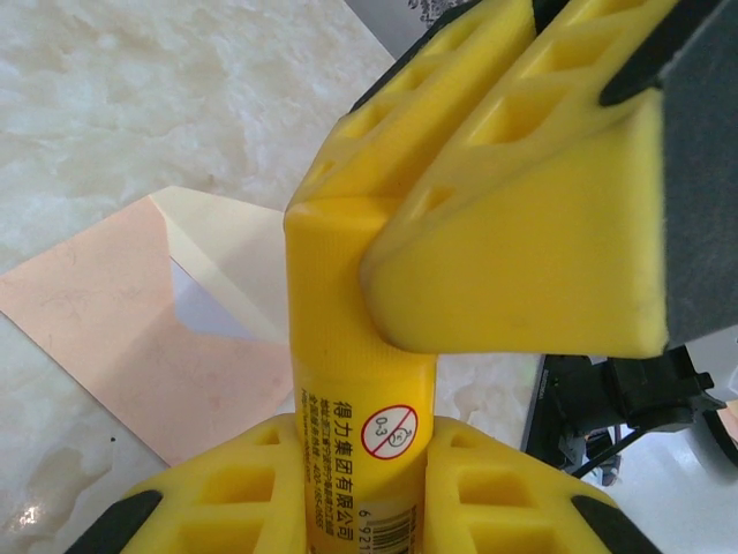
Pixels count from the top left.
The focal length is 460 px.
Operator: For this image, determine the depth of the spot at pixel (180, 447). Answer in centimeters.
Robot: 25.1 cm
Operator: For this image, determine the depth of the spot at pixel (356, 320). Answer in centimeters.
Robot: 6.7 cm
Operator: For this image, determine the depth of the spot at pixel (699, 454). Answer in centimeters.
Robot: 65.8 cm
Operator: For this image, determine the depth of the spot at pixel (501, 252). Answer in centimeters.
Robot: 5.4 cm
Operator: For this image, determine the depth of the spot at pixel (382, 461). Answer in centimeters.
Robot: 7.4 cm
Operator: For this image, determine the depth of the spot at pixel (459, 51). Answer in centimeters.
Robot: 7.8 cm
